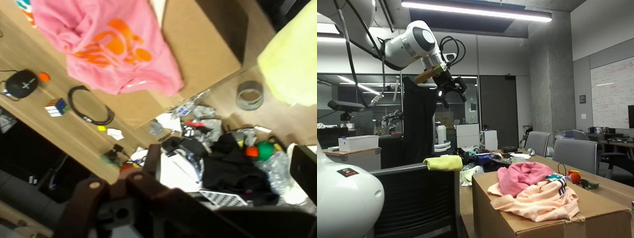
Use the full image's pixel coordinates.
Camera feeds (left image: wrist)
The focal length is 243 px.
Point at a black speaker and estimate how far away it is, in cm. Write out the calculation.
Pixel: (22, 83)
Endpoints: (10, 93), (34, 73)
Size in pixels = sqrt((34 - 10)^2 + (93 - 73)^2) = 31 px
Actual size ≈ 12.0 cm
Distance from the camera = focal length * actual size / size in pixels = 243 * 12.0 / 31 = 94.1 cm
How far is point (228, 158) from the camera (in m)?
0.925
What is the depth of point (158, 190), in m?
0.103
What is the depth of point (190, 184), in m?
1.196
